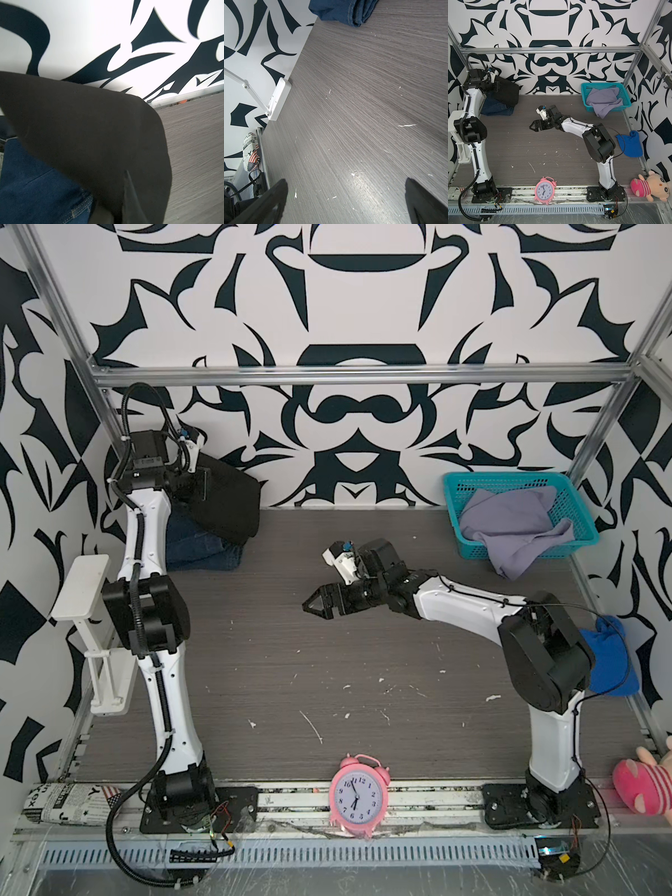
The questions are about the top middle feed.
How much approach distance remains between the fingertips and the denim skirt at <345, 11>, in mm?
274 mm.
